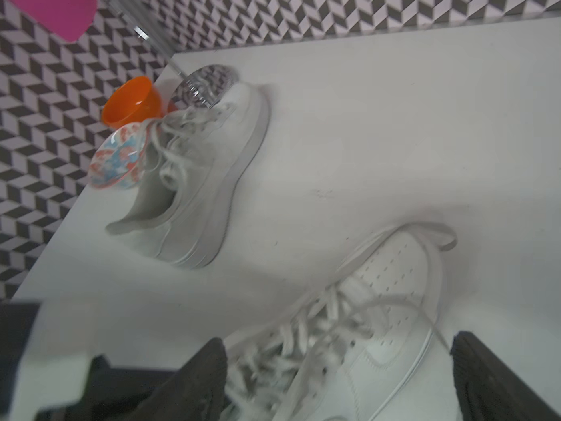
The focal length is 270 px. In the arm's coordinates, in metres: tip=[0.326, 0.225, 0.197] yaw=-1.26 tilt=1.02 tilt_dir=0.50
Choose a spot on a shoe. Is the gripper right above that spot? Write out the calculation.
Shoe: pixel (354, 369)
Going straight down, the gripper lands at: (378, 357)
Gap right in the picture ≈ -0.018 m
Gap up in the picture ≈ -0.008 m
Picture right, in the arm's axes = (cos(yaw), sin(yaw)) = (cos(-1.26), sin(-1.26)) = (0.306, -0.952)
Picture up, in the arm's axes = (-sin(yaw), cos(yaw)) = (0.952, 0.306)
Move = gap right * picture right + gap up * picture up = -0.018 * (0.306, -0.952) + (-0.008) * (0.952, 0.306) = (-0.013, 0.015) m
Goal = tip + move = (0.326, 0.225) + (-0.013, 0.015) = (0.313, 0.240) m
Length of the move = sqrt((-0.013)^2 + 0.015^2) = 0.01985 m
Lined up (within 0.02 m)? 0.01985 < 0.02, so yes
